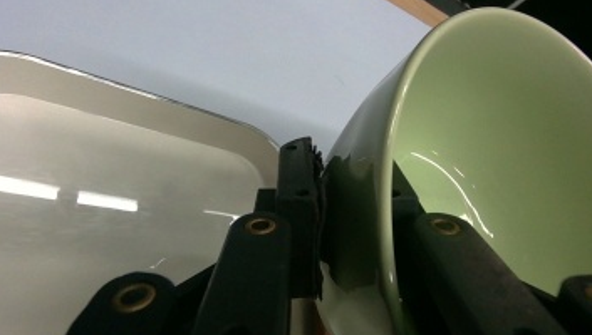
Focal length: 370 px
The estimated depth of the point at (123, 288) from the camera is 59 millimetres.
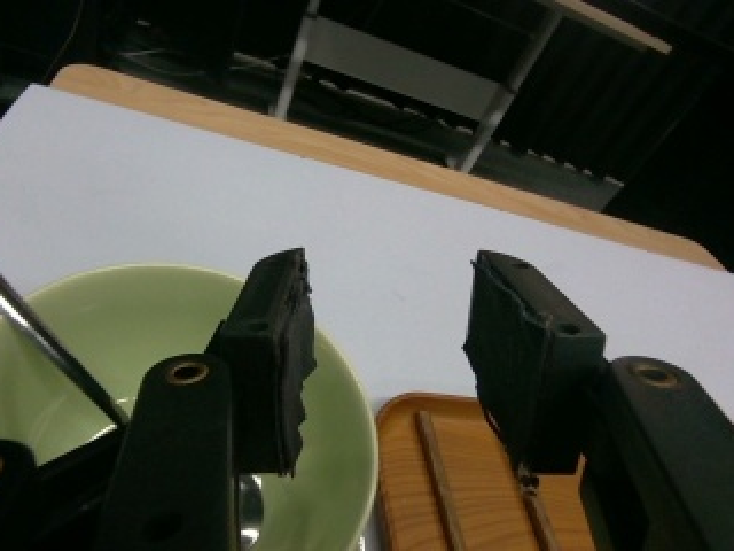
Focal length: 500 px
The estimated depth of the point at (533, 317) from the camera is 82 millimetres.
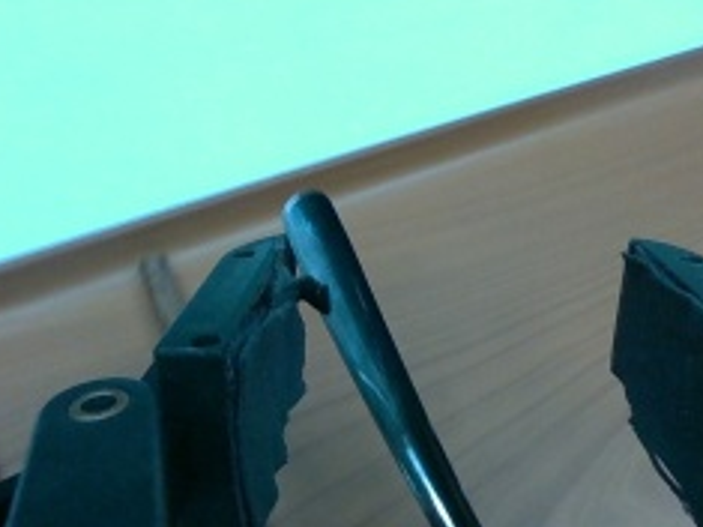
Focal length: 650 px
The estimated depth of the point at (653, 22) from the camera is 276 millimetres.
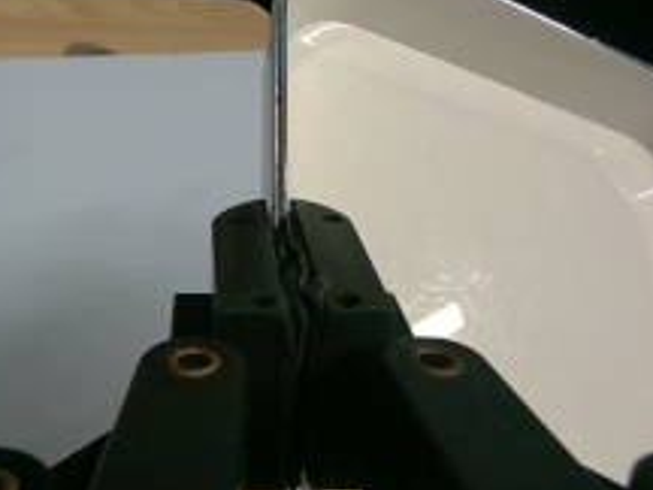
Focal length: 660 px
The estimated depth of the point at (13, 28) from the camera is 394 millimetres.
